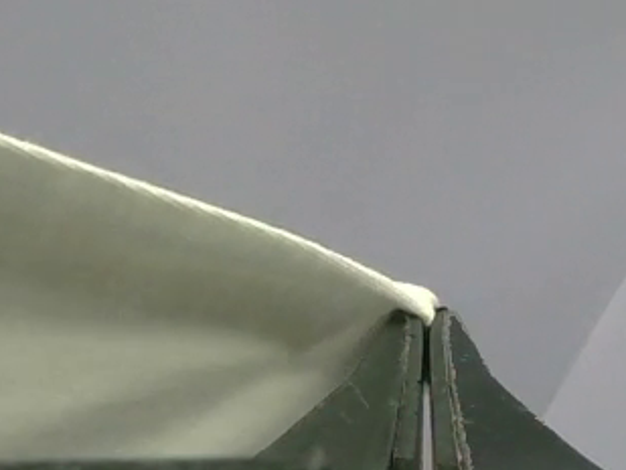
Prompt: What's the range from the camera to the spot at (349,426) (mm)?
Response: About 92 mm from the camera.

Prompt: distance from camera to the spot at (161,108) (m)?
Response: 0.504 m from the camera.

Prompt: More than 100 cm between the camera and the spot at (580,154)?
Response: nope

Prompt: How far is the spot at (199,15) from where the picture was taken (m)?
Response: 0.493 m, roughly.

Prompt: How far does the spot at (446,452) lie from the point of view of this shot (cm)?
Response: The spot at (446,452) sits about 8.4 cm away.

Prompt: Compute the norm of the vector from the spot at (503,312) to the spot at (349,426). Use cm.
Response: Somewhere around 56.8 cm.

